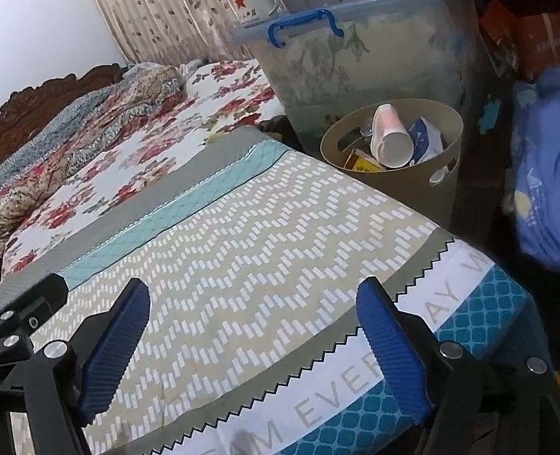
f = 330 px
Question: For the log: distance between the pink-and-white paper cup located at column 390, row 136 and pixel column 56, row 120 (m)? Format: JSON
Answer: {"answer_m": 2.239}

Question: For the log: distance between pixel column 61, row 52 and pixel column 17, row 230 (m)? Format: JSON
Answer: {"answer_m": 1.558}

Question: For the log: distance between pixel column 278, row 78 and pixel column 99, row 45 (m)? Format: JSON
Answer: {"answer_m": 2.216}

Question: For the log: distance between pixel column 223, row 156 and pixel column 420, row 393 (m)? Format: JSON
Answer: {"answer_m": 0.555}

Question: Tell me how far into the scene pixel column 56, row 120 sits, measured from the camera. Answer in m. Format: JSON
Answer: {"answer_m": 1.785}

Question: How far away from the viewer does pixel column 99, row 45 sit (m)? Format: JSON
Answer: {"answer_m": 2.002}

